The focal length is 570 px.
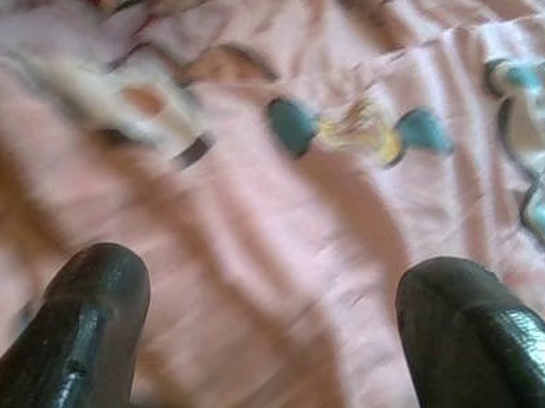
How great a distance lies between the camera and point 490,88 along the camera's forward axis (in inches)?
19.71

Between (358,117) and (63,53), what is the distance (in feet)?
0.744

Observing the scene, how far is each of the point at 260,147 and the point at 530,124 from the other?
0.754 ft

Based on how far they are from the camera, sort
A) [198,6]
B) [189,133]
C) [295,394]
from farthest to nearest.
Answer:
1. [198,6]
2. [189,133]
3. [295,394]

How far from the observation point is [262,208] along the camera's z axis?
32.4cm

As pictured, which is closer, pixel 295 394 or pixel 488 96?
pixel 295 394

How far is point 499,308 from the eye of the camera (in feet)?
0.252

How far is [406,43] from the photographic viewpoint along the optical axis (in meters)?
0.608

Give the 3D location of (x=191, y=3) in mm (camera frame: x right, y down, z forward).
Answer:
(-87, -210, 606)

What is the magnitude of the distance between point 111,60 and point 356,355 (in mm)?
331

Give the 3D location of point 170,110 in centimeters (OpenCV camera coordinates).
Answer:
(-6.2, -5.6, 34.3)

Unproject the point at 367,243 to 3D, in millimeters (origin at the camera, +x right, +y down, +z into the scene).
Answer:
(59, 25, 356)

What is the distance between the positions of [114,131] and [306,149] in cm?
15.4

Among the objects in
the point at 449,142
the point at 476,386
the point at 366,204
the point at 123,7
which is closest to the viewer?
the point at 476,386

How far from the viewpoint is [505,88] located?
19.39 inches

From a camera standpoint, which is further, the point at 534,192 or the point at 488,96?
the point at 488,96

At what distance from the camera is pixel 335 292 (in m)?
0.316

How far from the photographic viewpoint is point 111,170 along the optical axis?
0.275 meters

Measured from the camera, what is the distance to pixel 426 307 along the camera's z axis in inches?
3.67

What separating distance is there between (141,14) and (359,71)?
26.9 cm

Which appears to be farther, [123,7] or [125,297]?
[123,7]

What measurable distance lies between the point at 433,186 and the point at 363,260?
0.094m

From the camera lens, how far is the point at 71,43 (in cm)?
45.4
